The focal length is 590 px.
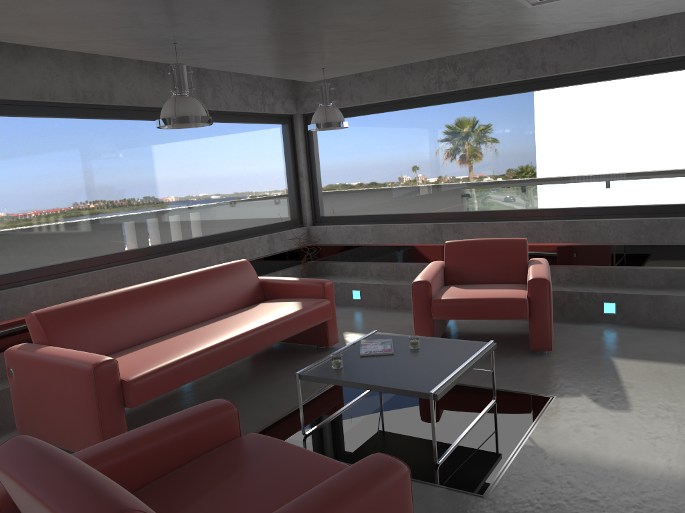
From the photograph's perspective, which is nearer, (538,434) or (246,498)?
(246,498)

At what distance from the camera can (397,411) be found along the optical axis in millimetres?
4106

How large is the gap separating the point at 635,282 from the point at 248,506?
5.04 meters

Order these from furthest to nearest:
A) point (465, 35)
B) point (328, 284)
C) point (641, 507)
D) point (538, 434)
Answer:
point (328, 284) > point (465, 35) > point (538, 434) > point (641, 507)

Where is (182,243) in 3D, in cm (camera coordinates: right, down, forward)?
(-170, -14, 631)

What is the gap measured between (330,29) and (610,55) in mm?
3152

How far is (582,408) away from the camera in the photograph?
391cm

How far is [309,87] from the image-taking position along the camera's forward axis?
25.0 ft

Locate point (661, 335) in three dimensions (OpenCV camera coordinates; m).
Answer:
(2.83, 0.70, 5.25)

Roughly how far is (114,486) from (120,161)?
461cm

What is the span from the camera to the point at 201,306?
206 inches

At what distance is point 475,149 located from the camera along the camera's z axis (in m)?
6.78

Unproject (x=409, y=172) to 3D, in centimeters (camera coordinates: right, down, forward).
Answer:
(82, -104, 727)

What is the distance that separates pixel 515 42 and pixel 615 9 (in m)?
1.01

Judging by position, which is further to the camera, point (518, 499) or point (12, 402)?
point (12, 402)

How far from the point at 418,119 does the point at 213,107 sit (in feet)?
7.87

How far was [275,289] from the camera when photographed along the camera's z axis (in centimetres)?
583

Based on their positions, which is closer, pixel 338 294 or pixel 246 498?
pixel 246 498

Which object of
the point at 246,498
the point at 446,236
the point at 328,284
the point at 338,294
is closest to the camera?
the point at 246,498

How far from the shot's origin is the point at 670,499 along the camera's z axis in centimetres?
283

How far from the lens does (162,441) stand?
8.04 ft

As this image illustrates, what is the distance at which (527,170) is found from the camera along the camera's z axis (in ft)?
21.3

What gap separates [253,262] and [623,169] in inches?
164
